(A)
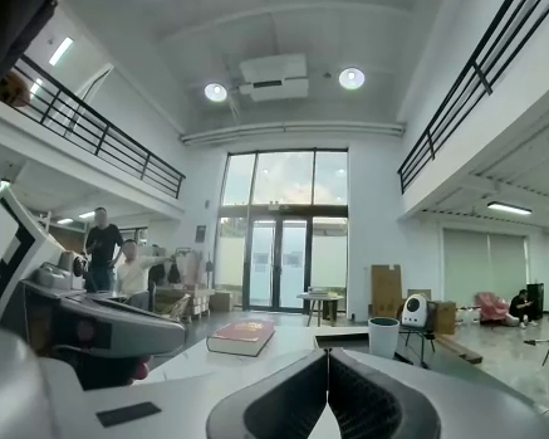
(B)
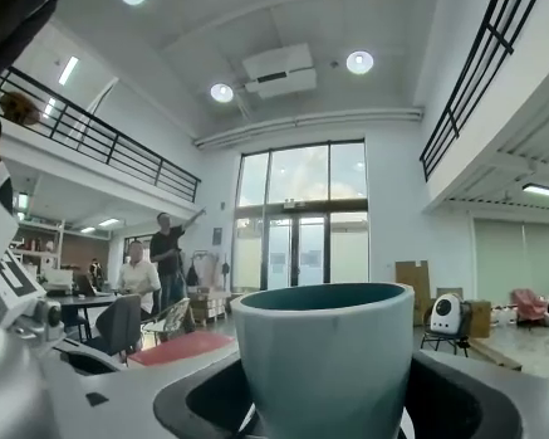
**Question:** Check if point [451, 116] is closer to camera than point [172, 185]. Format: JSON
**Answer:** {"estimate": true}

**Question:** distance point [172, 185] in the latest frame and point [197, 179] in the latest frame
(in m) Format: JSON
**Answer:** {"estimate_m": 0.86}

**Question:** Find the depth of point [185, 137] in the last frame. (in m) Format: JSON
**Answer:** {"estimate_m": 5.54}

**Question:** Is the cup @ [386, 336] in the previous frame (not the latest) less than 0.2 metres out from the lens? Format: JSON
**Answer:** {"estimate": false}

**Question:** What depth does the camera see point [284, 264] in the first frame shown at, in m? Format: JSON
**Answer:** {"estimate_m": 4.52}

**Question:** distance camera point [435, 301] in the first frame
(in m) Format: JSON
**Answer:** {"estimate_m": 2.94}

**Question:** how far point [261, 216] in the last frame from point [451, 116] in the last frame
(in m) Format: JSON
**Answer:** {"estimate_m": 4.49}

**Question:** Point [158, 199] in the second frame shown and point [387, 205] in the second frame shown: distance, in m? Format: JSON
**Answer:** {"estimate_m": 5.28}

